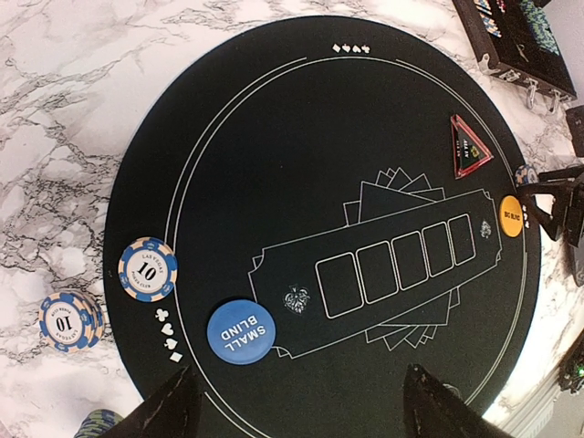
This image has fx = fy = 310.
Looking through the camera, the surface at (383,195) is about 25.2 cm away.
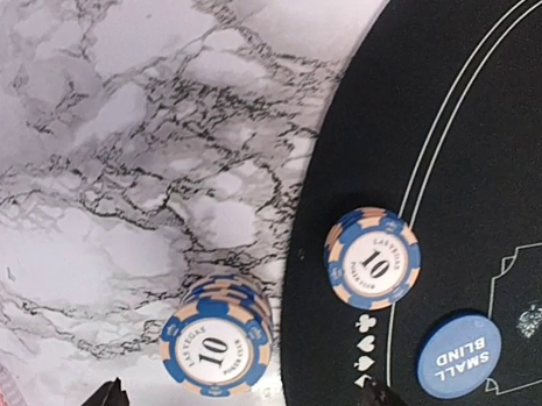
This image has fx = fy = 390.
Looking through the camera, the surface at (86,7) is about 15.8 cm away.
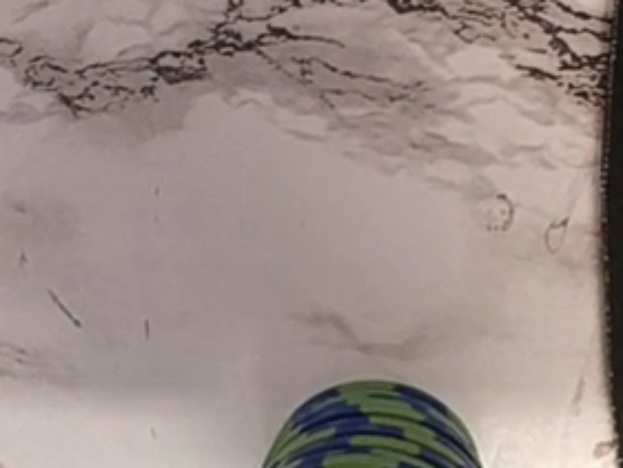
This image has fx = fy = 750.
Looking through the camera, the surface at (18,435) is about 14.5 cm away.
